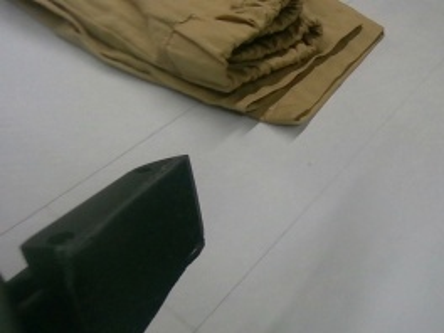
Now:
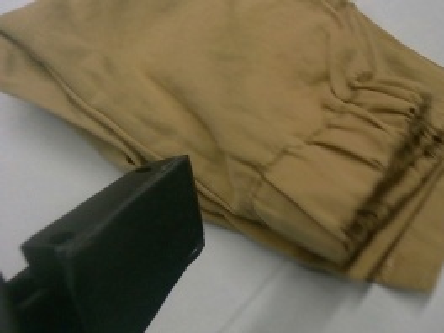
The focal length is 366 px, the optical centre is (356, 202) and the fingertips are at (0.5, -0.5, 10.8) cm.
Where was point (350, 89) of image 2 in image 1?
out of view
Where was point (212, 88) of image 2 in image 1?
out of view
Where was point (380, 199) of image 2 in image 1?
[264, 60]
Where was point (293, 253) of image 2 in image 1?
[199, 95]
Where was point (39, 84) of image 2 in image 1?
out of view
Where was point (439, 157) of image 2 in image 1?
[317, 47]
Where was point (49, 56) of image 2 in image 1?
out of view
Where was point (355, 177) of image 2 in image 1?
[238, 30]
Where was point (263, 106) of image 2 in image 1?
out of view
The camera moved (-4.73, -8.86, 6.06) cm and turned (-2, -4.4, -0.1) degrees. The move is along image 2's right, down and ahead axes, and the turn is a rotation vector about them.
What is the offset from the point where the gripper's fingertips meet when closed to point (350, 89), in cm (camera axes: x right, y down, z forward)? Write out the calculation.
Same point in image 1: out of view, so can't triangulate
Depth by eye ~ 16.6 cm
Right of the camera = (x - centre x) * depth / focal length = (350 - 356) * 16.6 / 366 = -0.3 cm
Down from the camera = (y - centre y) * depth / focal length = (89 - 202) * 16.6 / 366 = -5.1 cm
From the fingertips = (right, down, depth) - fingertips = (-0.3, -5.1, 16.6) - (0.5, -0.5, 10.8) = (-0.8, -4.6, 5.8) cm
Would the fingertips close on that exact spot? no
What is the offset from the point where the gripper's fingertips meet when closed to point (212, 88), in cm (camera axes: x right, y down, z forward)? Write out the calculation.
Same point in image 1: out of view, so can't triangulate
Depth by eye ~ 15.5 cm
Right of the camera = (x - centre x) * depth / focal length = (212 - 356) * 15.5 / 366 = -6.1 cm
Down from the camera = (y - centre y) * depth / focal length = (88 - 202) * 15.5 / 366 = -4.8 cm
From the fingertips = (right, down, depth) - fingertips = (-6.1, -4.8, 15.5) - (0.5, -0.5, 10.8) = (-6.6, -4.3, 4.7) cm
Would the fingertips close on that exact spot? no
